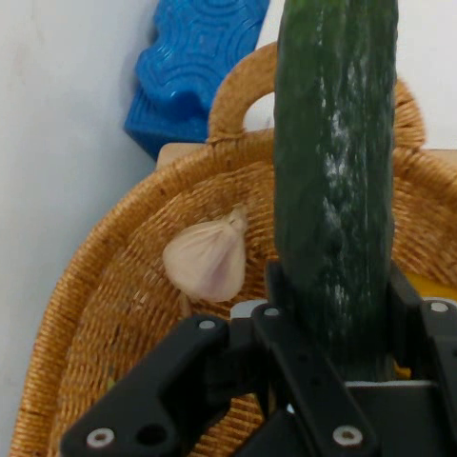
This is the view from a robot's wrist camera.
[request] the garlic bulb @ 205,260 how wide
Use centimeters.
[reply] 4.8 cm, roughly.
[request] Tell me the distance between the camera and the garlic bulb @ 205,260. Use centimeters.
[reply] Roughly 32.0 cm from the viewpoint.
